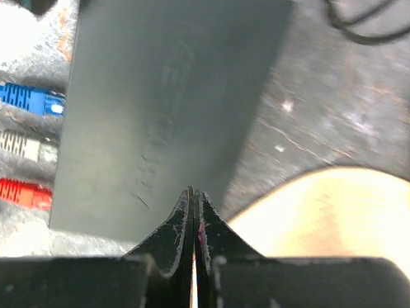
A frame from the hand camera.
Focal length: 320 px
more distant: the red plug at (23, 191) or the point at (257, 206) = the point at (257, 206)
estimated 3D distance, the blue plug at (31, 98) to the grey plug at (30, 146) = 1.1 inches
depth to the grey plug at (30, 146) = 7.0 inches
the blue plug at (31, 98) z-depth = 6.6 inches
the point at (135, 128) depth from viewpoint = 6.8 inches
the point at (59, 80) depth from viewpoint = 7.2 inches
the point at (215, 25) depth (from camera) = 6.3 inches
